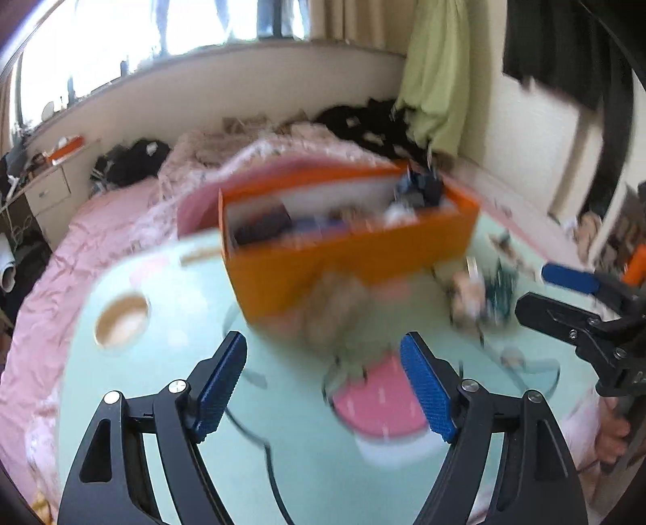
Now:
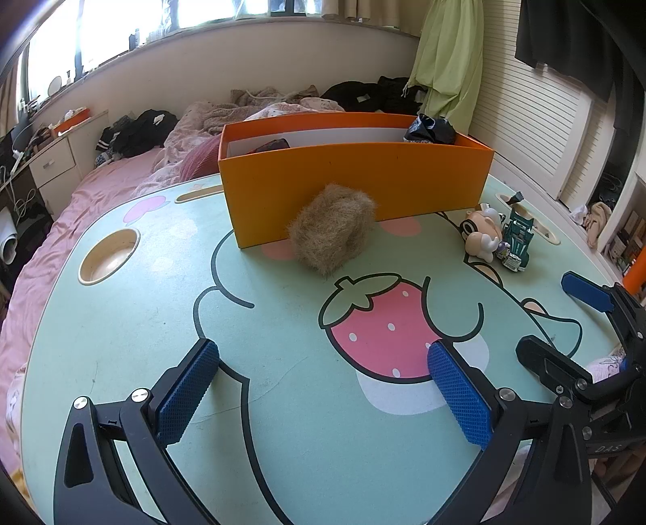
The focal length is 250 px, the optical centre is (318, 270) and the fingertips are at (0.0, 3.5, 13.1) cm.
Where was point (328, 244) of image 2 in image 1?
[329, 335]
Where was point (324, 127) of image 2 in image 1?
[318, 184]
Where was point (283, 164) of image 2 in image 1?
[287, 261]
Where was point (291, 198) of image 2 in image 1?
[293, 286]
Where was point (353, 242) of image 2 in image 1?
[349, 324]
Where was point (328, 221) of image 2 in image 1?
[327, 315]
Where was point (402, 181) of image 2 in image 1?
[393, 256]
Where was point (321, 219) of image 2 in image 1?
[321, 313]
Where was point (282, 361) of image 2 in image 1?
[295, 428]
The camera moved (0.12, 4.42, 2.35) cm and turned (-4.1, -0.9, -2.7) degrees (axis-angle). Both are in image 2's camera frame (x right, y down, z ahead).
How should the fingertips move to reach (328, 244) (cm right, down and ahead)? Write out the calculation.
Same point in image 1: (329, 335)
Lens distortion: small
With the camera's turn undone = (329, 335) rotated by (4.1, 0.9, 2.7) degrees = (330, 317)
Shift in y = 317 − 244 = 73 px
Pixels from centre = 317 − 270 = 47 px
Depth = (focal length × move down − pixels from centre × move ahead) / shift = (250 × 4.42 − 47 × 2.35) / 73 = (1105 − 110.45) / 73 = 994.55 / 73 = 13.6 cm
Right of the camera = (x − centre x) × depth / focal length = (328 − 318) × 13.6 / 250 = 0.5 cm
Down from the camera = (y − centre y) × depth / focal length = (244 − 270) × 13.6 / 250 = -1.4 cm
From the fingertips = (right, down, depth) − fingertips = (0.5, -1.4, 13.6) − (0.0, 3.5, 13.1) = (0.5, -4.9, 0.5) cm
Between the fingers? no
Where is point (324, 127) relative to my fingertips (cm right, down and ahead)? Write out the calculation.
Same point in image 1: (318, 184)
Lens distortion: too large to triangulate
Depth ≈ 25.0 cm
Right of the camera ≈ 0.7 cm
Down from the camera ≈ -16.2 cm
From the fingertips = (right, down, depth) − fingertips = (0.7, -16.2, 25.0) − (0.0, 3.5, 13.1) = (0.7, -19.7, 11.9) cm
Between the fingers? no
